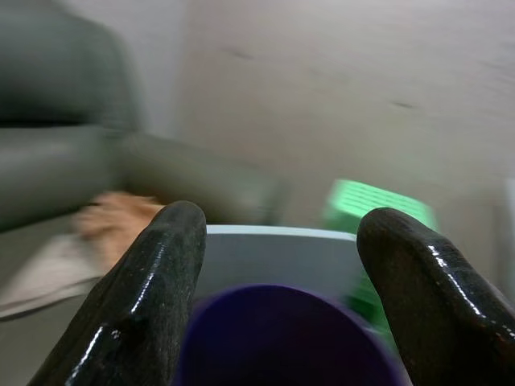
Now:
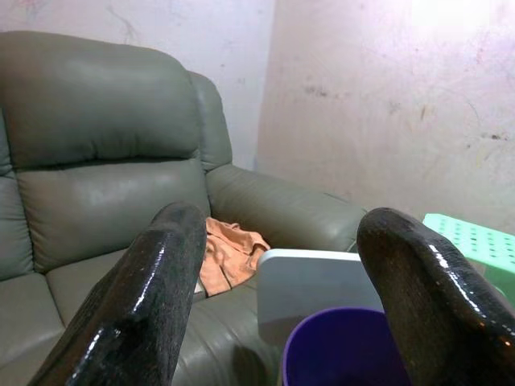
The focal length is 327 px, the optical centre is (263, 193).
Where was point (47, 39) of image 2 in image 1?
out of view
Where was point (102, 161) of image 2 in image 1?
out of view
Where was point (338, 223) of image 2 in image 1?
[256, 192]
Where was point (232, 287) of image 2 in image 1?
hidden
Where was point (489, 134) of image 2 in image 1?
[401, 103]
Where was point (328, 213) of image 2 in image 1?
[247, 182]
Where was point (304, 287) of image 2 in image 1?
[216, 265]
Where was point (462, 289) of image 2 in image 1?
on the gripper
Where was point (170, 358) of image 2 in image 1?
on the gripper
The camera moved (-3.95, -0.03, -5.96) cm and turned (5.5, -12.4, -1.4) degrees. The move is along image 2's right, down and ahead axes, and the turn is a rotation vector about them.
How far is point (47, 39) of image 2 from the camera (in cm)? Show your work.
In image 1: out of view, so can't triangulate
Estimated depth ≈ 84.4 cm
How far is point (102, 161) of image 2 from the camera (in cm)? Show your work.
In image 1: out of view, so can't triangulate
Estimated depth ≈ 90.9 cm
